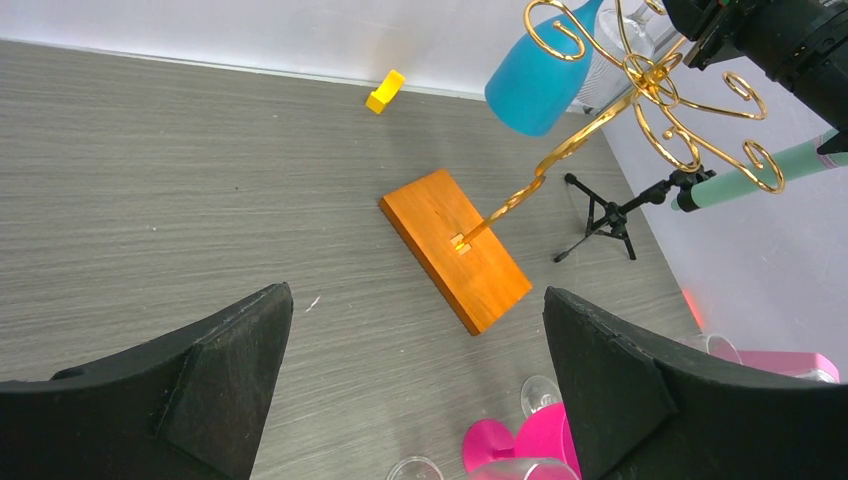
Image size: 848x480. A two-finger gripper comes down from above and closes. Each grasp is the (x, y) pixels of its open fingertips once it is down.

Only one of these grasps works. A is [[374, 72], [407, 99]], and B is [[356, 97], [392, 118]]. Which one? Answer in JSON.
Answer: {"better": "B", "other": "blocked"}

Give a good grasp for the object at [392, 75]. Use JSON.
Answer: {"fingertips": [[358, 94], [403, 103]]}

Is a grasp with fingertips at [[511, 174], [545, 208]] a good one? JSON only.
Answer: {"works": true}

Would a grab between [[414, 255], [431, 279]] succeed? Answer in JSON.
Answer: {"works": false, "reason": "too_narrow"}

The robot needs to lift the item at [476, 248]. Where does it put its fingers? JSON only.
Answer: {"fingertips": [[520, 170], [528, 213]]}

